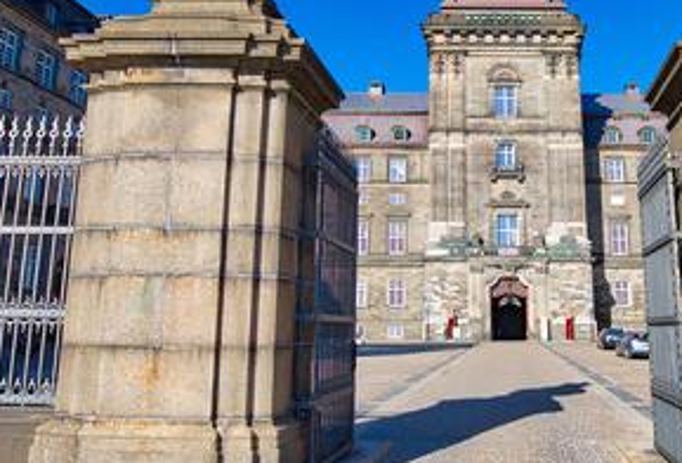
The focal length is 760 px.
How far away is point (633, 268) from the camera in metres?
45.4

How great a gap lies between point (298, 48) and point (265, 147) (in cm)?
94

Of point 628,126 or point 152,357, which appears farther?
point 628,126

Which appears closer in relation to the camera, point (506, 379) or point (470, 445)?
point (470, 445)

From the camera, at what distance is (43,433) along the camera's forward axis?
277 inches

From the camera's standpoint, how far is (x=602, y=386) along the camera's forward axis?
16936 mm

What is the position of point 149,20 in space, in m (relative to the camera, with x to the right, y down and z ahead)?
(-1.69, -1.92, 7.08)

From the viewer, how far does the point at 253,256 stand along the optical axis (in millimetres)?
6870

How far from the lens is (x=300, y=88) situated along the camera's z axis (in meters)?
7.35

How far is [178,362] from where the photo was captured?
6.82 m

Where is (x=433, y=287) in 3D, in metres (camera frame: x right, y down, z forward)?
(5.53, 3.23, 45.65)

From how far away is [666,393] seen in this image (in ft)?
25.0

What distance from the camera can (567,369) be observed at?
22687 millimetres

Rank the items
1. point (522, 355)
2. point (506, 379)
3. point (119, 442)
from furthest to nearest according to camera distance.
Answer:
point (522, 355), point (506, 379), point (119, 442)

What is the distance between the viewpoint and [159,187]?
6969 mm

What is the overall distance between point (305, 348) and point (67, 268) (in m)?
2.26

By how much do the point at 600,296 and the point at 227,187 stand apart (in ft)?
140

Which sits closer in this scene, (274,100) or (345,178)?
(274,100)

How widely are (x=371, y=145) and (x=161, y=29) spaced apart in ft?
147

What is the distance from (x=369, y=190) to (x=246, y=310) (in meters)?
44.3

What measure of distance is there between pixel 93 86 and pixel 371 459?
477cm

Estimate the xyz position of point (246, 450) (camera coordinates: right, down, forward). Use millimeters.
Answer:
(-710, 1724, 6651)

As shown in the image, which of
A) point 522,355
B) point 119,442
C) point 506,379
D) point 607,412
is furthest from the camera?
point 522,355
